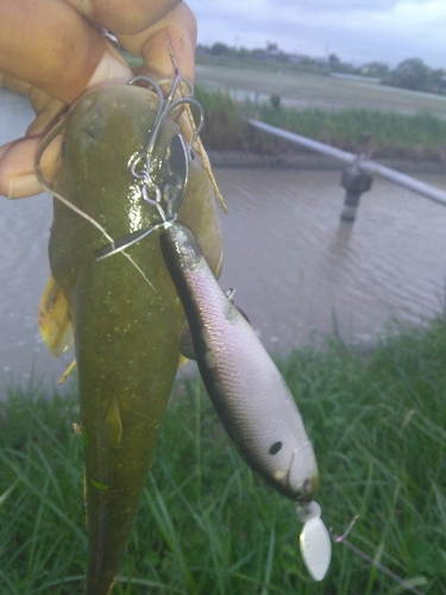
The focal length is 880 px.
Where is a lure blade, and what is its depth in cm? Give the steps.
Position in the image: (314, 542)
Opposite edges: (309, 503), (320, 580)
Span in pixels = √((320 − 309)² + (580 − 503)²) = 78 px
True span ≈ 2.2 cm
Distance = focal length × true span ÷ span in pixels = 880 × 2.2 ÷ 78 = 24.8 cm
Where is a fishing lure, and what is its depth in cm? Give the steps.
Position in the image: (246, 392)
Opposite edges: (168, 227), (325, 574)
Span in pixels = √((325 − 168)² + (574 − 227)²) = 381 px
True span ≈ 10.1 cm
Distance = focal length × true span ÷ span in pixels = 880 × 10.1 ÷ 381 = 23.3 cm
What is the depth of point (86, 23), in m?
0.232
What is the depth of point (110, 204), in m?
0.228
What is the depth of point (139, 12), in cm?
22.8
